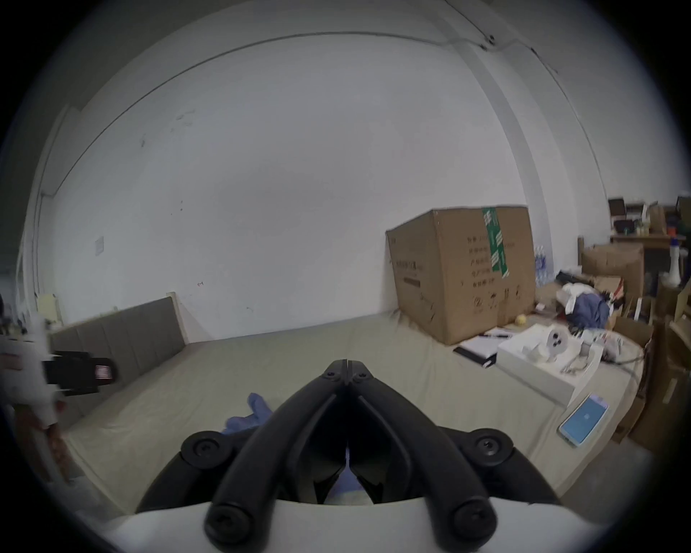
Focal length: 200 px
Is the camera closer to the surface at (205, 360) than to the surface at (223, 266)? Yes
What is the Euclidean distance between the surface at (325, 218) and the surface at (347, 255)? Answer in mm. 263 millimetres
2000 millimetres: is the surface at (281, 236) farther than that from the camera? No
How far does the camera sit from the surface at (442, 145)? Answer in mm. 1192 millimetres
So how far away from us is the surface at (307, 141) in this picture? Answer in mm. 1136 millimetres
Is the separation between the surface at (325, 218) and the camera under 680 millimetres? No
